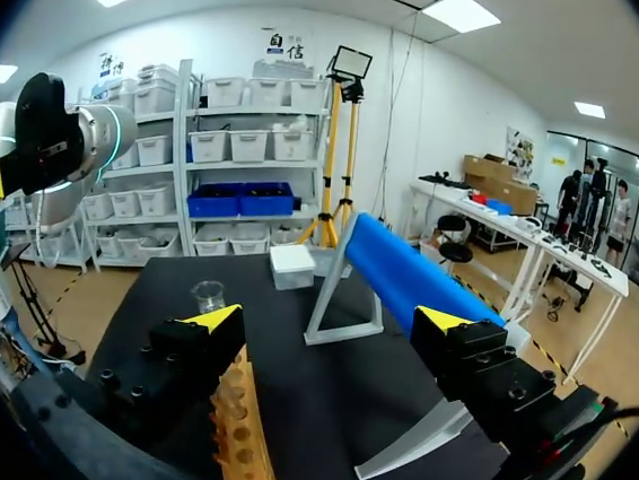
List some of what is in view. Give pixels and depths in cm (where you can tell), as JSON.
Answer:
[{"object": "glass beaker", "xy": [209, 296]}, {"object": "white box", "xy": [294, 264], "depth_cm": 59.9}, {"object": "rack", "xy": [241, 425]}]

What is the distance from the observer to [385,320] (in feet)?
1.661

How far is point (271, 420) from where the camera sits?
0.917 feet

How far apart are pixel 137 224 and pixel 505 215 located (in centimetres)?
335.7

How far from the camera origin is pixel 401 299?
0.735ft

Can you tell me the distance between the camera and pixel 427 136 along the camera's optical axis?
2.495 m

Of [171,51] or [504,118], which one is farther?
[504,118]

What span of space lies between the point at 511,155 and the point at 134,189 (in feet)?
17.698

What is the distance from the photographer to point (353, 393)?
1.099 feet

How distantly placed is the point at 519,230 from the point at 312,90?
183.0cm

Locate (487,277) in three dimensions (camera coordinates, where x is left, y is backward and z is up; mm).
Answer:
(-1768, -2056, -426)

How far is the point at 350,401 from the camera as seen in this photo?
1.048 feet

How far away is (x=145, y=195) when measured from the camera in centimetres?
154.6

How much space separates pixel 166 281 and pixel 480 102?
3.966 m

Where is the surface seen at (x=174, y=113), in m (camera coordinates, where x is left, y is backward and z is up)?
(1.108, -1.360, 0.923)

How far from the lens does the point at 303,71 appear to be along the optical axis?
1.896 m

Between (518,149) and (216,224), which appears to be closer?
(216,224)

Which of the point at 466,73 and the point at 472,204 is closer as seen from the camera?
the point at 472,204
